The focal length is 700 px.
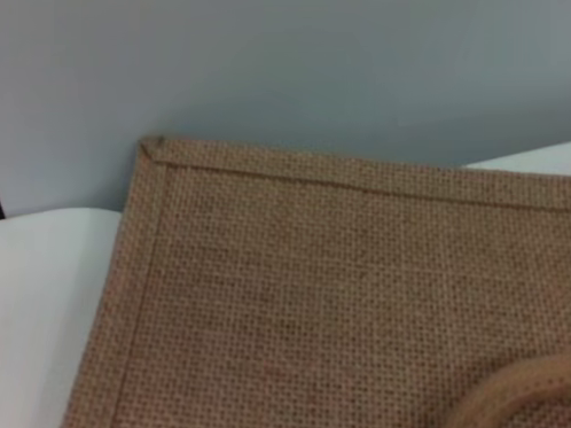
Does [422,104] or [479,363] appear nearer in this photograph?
[479,363]

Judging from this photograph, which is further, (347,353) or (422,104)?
(422,104)

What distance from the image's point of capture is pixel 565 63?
0.281m

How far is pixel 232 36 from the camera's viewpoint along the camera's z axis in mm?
235

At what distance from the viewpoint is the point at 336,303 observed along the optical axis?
22.7cm

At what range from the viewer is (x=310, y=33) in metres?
0.242

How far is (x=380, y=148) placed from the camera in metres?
0.293

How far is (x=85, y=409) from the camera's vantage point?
20.2 cm

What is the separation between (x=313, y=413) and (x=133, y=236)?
0.279 ft

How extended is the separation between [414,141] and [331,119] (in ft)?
0.137

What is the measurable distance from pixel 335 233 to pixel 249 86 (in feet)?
0.204

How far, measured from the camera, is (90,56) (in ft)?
0.752

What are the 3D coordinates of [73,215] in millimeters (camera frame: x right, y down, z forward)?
(-82, 0, 269)

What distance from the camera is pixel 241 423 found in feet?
0.660

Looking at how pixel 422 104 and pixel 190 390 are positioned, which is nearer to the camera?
pixel 190 390

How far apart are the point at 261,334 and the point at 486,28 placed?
0.139 m

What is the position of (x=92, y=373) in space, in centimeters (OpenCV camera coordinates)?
(-5.8, 4.8, 20.8)

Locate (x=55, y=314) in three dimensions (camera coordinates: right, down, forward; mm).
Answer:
(-78, 34, 237)

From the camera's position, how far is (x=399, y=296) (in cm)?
23.0

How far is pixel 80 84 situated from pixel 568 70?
0.189 metres

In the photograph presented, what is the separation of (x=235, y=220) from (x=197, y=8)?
73 mm
